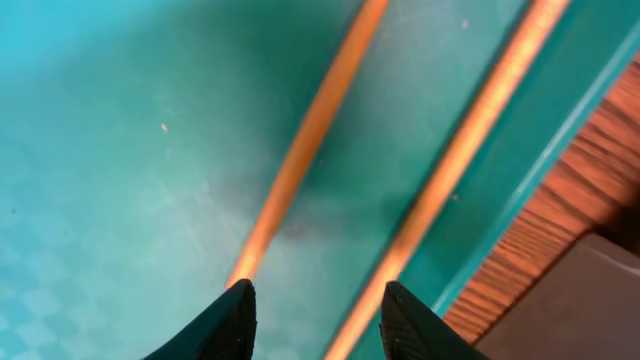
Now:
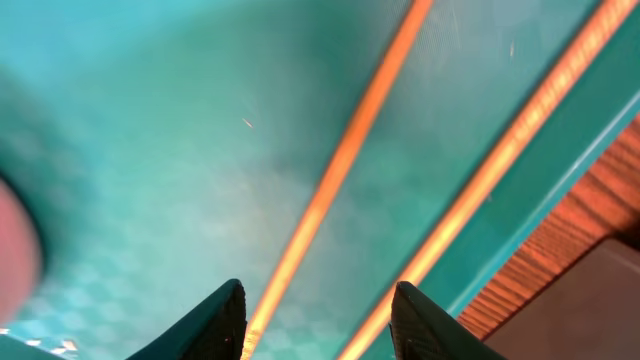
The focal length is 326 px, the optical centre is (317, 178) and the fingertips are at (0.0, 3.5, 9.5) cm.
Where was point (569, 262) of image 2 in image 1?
[548, 262]
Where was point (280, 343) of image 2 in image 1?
out of view
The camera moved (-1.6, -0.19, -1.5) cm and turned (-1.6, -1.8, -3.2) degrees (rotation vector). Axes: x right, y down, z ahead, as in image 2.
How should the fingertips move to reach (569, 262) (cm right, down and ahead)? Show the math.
Same point in image 1: (548, 262)
Lens distortion: small
Without the rotation = (548, 262) rotated by (1.6, 1.8, 3.2) degrees = (557, 267)
Parallax in x = 557 - 569 = -12 px
Pixels from centre = 557 - 317 = 240 px
Depth = (focal length * move right - pixels from centre * move ahead) / parallax = (326 * (-1.6) - 240 * (-1.5)) / (-12) = (-521.6 - (-360)) / (-12) = -161.6 / (-12) = 13.5 cm
Right of the camera ~ 10.6 cm
Down from the camera ~ 3.5 cm
Offset = (right, down, depth) - fingertips = (10.6, 3.5, 13.5) - (0.0, 3.5, 9.5) = (10.6, 0.0, 4.0) cm
Between the fingers? no
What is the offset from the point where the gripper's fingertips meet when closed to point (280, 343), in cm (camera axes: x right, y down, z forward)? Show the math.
Same point in image 1: out of view, so can't triangulate
Depth by eye ~ 16.3 cm
Right of the camera = (x - centre x) * depth / focal length = (280 - 317) * 16.3 / 326 = -1.9 cm
Down from the camera = (y - centre y) * depth / focal length = (343 - 178) * 16.3 / 326 = 8.2 cm
Offset = (right, down, depth) - fingertips = (-1.9, 8.2, 16.3) - (0.0, 3.5, 9.5) = (-1.9, 4.7, 6.8) cm
Between the fingers? no
